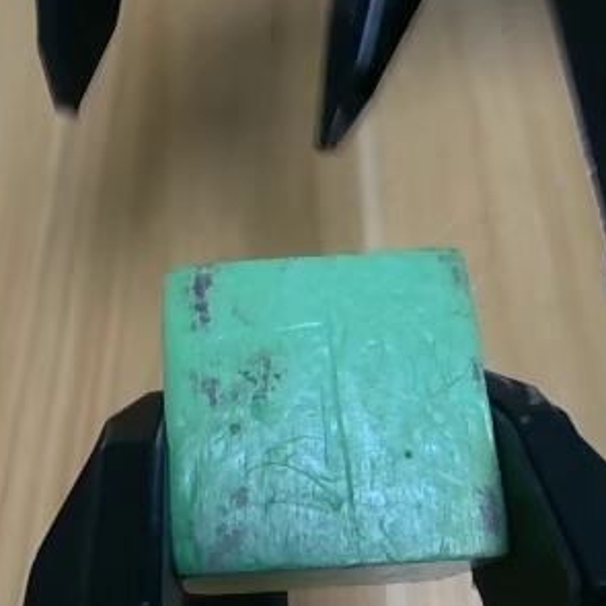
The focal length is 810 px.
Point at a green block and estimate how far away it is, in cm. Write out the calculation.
Location: (331, 428)
Edges: (166, 431), (488, 409)
Size in the image = sqrt((488 - 166)^2 + (431 - 409)^2) = 323 px
Actual size: about 4.1 cm
Distance = focal length * actual size / size in the image = 810 * 4.1 / 323 = 10.3 cm
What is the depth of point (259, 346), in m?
0.11
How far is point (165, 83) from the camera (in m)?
0.39
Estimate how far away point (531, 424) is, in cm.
10.1
